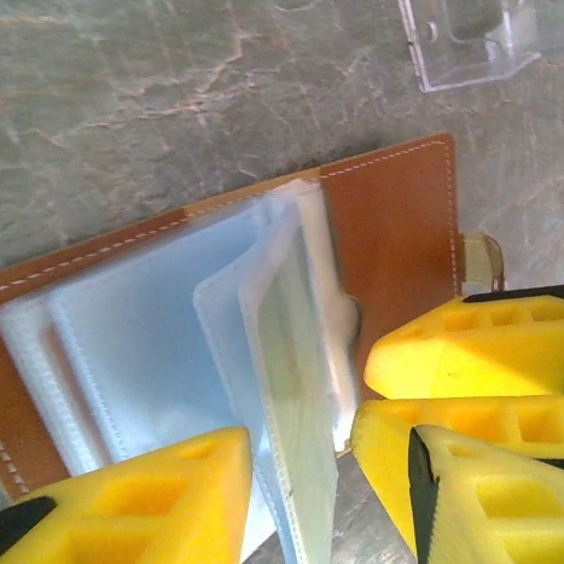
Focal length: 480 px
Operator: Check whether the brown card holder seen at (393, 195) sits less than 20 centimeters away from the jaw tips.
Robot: Yes
